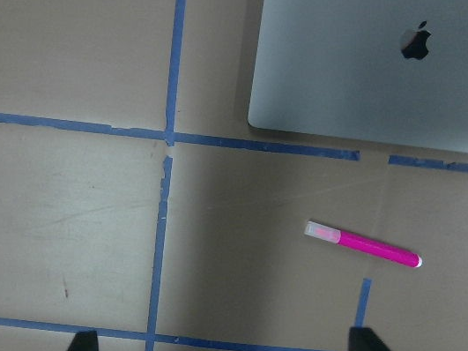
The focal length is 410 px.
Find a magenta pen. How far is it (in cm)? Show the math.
Pixel: (397, 255)
Edges: (306, 226), (421, 262)
Apparent size = √((421 − 306)² + (262 − 226)²) = 121 px
Real size ≈ 13.8 cm
Distance = focal length × real size ÷ apparent size = 410 × 13.8 ÷ 121 = 46.8 cm
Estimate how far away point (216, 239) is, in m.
0.466
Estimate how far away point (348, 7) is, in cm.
40.4
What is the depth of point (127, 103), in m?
0.437
